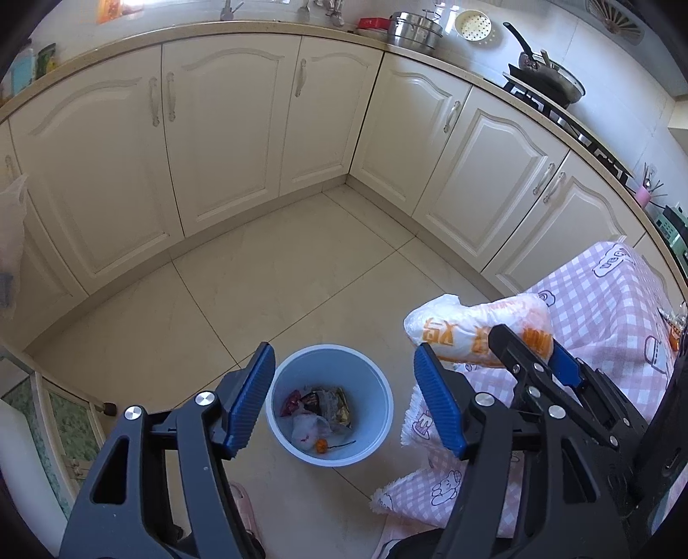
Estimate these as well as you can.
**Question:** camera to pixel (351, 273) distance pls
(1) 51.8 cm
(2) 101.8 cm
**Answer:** 2

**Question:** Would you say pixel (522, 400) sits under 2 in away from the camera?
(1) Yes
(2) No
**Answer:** 2

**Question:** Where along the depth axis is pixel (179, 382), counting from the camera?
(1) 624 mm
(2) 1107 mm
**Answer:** 1

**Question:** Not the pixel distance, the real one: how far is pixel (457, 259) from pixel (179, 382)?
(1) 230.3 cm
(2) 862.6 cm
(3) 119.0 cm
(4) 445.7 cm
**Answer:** 3

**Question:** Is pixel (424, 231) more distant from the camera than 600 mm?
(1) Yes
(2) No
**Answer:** 1

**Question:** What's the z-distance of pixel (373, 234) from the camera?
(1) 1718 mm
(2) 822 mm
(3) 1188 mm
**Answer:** 3

